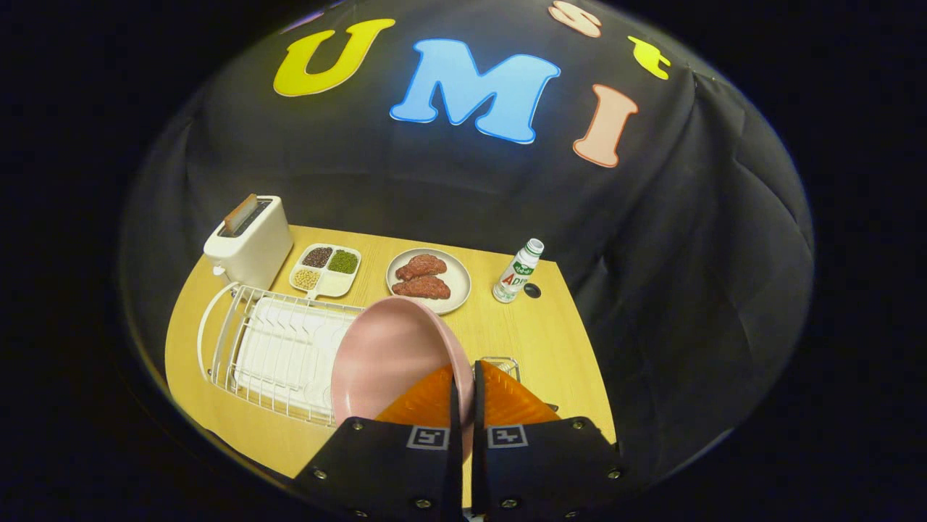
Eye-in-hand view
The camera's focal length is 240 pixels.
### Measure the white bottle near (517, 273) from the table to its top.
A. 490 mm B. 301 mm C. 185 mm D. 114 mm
C

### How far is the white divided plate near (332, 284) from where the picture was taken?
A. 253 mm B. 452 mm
B

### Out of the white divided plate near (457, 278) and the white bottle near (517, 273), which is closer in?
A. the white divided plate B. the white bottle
B

